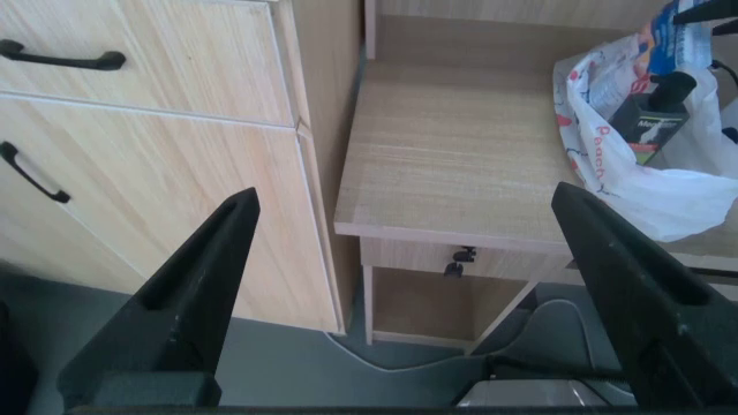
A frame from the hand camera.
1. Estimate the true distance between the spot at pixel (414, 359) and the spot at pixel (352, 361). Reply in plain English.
~17.0 centimeters
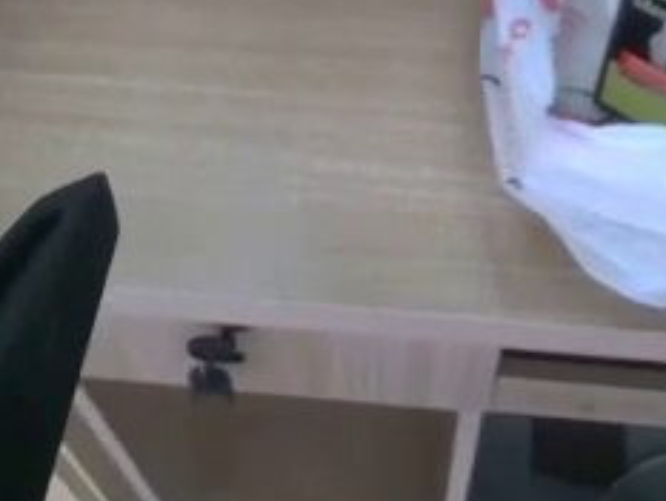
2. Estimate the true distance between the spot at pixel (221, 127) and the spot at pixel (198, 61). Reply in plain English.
~5.1 centimeters
